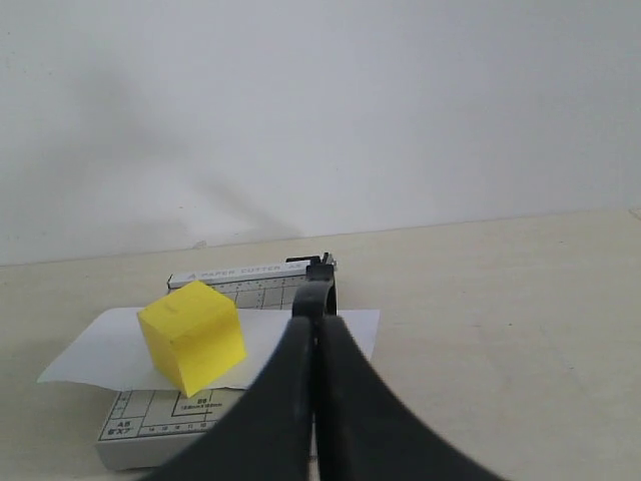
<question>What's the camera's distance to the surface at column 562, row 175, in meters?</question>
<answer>0.662 m</answer>
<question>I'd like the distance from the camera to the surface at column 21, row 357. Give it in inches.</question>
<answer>21.8 in</answer>
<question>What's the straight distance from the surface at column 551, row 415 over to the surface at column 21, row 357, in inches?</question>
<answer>21.1 in</answer>
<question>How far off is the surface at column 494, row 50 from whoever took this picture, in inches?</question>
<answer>23.2 in</answer>
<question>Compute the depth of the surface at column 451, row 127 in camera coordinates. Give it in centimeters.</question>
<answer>63.6 cm</answer>
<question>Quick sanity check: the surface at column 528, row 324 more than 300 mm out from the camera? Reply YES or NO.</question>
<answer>YES</answer>
